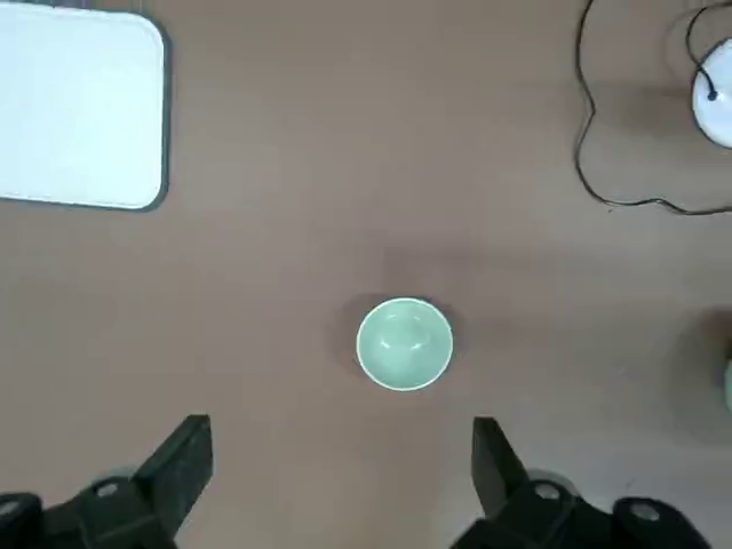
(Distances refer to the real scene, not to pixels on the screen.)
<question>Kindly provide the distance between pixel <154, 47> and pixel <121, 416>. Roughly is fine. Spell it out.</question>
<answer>Fifty centimetres</answer>
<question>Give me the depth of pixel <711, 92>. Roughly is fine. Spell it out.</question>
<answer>Fifty-five centimetres</answer>
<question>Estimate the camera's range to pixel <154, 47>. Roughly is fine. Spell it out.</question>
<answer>Fifty-five centimetres</answer>
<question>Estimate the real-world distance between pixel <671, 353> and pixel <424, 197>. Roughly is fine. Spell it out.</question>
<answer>Forty-one centimetres</answer>
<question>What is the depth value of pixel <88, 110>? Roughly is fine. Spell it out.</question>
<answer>Fifty-six centimetres</answer>
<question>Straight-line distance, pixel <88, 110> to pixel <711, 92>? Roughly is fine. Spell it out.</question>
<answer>Seventy-nine centimetres</answer>
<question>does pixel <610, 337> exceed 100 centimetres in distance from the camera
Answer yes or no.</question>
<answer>No</answer>
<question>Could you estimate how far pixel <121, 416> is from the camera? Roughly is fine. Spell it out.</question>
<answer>Sixty-three centimetres</answer>
